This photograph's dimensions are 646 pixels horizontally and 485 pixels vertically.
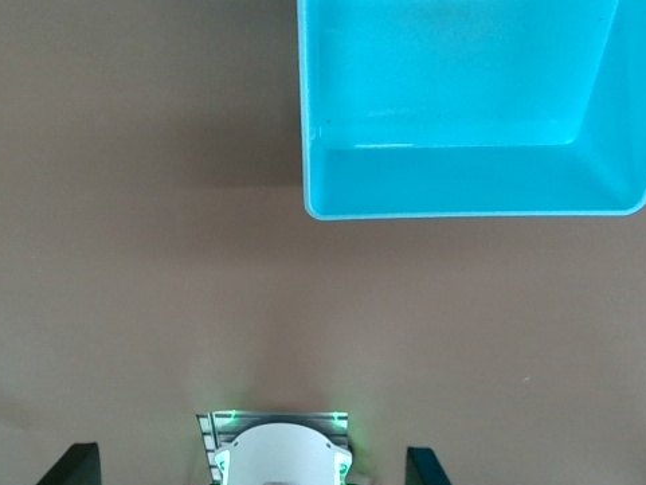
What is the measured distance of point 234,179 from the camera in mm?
474

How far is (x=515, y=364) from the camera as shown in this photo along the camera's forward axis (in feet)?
2.016

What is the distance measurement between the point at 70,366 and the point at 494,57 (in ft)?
1.857

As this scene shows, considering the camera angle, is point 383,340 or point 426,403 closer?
point 383,340

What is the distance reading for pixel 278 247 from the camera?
517 millimetres

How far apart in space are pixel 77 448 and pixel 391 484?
71.3 cm

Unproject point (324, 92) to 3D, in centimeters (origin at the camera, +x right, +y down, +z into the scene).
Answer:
(0.1, -12.2, 43.1)

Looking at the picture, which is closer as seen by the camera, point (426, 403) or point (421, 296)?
point (421, 296)

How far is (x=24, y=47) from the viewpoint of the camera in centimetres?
40.5

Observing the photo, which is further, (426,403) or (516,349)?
(426,403)

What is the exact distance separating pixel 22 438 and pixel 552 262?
72.3 cm

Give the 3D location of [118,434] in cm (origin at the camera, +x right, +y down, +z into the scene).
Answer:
(-28.3, 26.6, 68.9)

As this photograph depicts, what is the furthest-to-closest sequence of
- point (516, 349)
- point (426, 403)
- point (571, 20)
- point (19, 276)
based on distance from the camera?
1. point (426, 403)
2. point (516, 349)
3. point (19, 276)
4. point (571, 20)

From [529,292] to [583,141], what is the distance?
17.3 cm

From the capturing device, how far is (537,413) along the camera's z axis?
66.5 cm

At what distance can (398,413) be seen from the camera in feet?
2.179

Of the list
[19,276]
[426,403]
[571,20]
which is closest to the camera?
[571,20]

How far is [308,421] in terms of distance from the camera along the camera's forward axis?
67.7cm

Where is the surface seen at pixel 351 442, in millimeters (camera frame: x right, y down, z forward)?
(38, 274, 701)

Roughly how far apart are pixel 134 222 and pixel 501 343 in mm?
419

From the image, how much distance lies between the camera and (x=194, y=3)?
0.392m

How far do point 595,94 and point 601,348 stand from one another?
31.1cm

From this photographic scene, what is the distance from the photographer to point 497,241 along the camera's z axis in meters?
0.516
